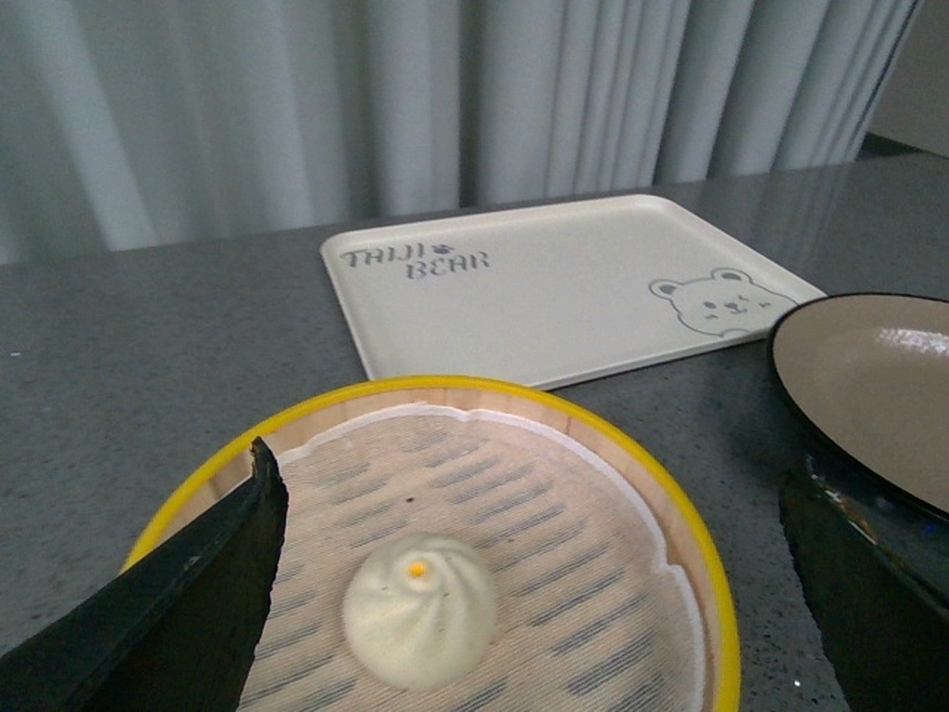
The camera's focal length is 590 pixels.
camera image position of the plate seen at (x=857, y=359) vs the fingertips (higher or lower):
higher
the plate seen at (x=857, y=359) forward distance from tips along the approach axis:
26.8 centimeters
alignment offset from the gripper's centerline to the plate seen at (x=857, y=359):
right by 25.2 centimeters, down by 12.7 centimeters
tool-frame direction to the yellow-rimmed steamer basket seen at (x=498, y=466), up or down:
down
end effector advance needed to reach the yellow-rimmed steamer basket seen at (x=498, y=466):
15.8 centimeters
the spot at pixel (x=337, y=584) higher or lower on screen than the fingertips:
lower
